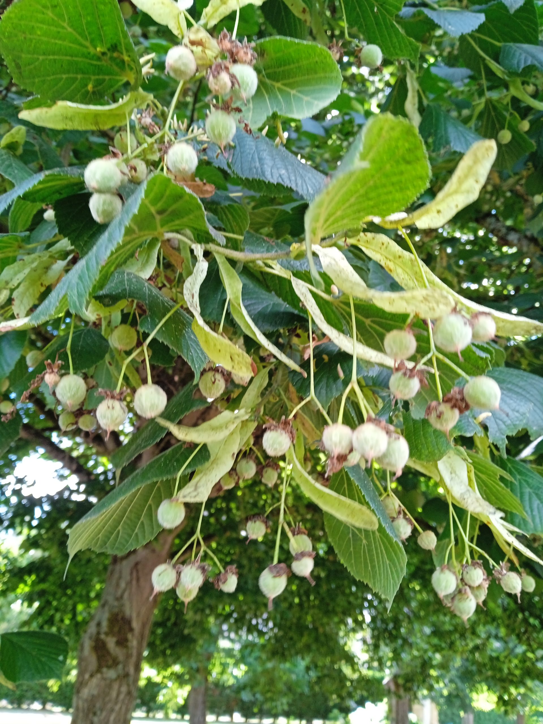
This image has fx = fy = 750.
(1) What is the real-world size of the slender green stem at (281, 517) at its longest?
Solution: 2.8 cm
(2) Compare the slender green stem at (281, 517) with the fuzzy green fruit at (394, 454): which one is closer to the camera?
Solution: the fuzzy green fruit
